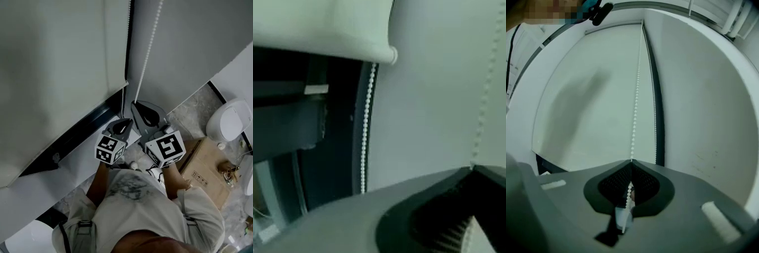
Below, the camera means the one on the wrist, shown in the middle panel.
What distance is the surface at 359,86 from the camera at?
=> about 20.3 cm
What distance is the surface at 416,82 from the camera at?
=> about 21.1 cm
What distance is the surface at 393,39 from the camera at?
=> about 21.1 cm
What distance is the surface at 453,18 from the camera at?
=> about 16.0 cm
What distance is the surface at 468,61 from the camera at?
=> about 16.8 cm
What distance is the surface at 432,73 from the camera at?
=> about 19.7 cm
